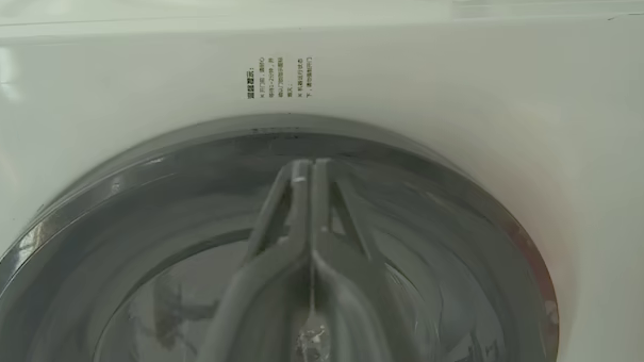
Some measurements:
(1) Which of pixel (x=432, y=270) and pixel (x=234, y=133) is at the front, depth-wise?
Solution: pixel (x=234, y=133)
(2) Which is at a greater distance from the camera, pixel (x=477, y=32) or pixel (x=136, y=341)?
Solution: pixel (x=136, y=341)
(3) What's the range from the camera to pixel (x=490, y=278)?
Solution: 424 mm
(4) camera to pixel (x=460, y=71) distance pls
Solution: 375 mm
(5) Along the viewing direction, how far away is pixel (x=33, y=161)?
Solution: 365 mm
